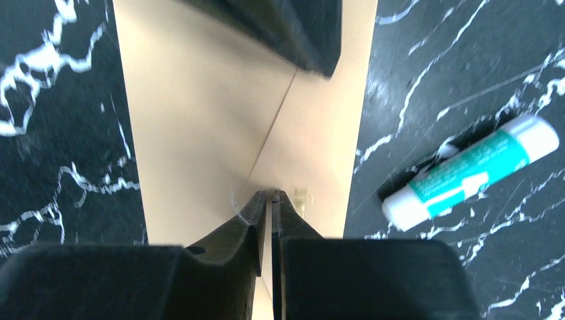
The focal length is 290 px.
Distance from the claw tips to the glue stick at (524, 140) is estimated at 0.117 m.
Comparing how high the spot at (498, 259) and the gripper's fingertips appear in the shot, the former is lower.
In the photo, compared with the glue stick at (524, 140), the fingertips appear lower.
